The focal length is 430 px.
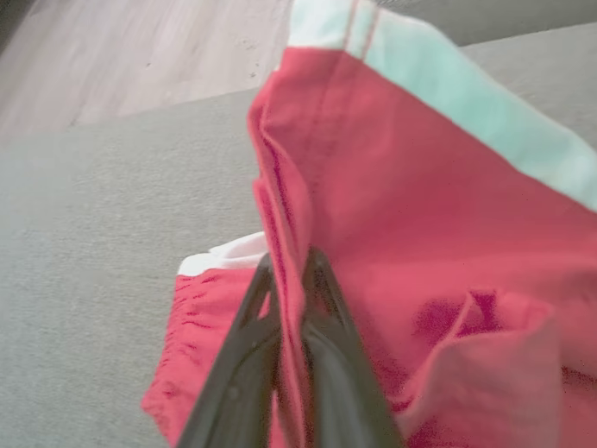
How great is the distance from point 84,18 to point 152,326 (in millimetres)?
1695

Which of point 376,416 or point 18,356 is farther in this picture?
point 18,356

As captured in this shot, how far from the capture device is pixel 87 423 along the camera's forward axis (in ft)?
0.726

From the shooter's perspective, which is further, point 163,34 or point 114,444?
point 163,34

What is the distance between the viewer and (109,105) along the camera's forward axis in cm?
116.8

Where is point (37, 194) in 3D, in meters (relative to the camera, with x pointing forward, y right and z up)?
(0.372, -0.233, 0.026)

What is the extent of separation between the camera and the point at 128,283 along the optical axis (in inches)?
10.05

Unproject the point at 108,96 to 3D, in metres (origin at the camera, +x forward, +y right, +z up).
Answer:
(1.197, -0.543, 0.364)

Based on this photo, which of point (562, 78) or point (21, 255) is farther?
point (21, 255)

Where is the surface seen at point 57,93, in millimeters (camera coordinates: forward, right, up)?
(1366, -790, 427)

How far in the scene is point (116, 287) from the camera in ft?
0.848

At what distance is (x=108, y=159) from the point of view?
1.123ft

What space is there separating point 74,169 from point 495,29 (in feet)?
1.207

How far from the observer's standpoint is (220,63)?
3.334 feet

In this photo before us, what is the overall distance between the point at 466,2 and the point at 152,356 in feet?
1.129

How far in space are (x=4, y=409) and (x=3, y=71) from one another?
1.926 metres

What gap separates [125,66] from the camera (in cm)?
122.6

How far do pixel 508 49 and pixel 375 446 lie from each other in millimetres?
226

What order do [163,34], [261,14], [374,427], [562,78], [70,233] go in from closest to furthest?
[374,427]
[562,78]
[70,233]
[261,14]
[163,34]

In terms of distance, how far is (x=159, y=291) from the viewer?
240 millimetres

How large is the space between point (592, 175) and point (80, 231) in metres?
0.306

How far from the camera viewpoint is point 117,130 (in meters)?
0.359

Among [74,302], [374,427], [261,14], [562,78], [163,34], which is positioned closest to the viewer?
[374,427]
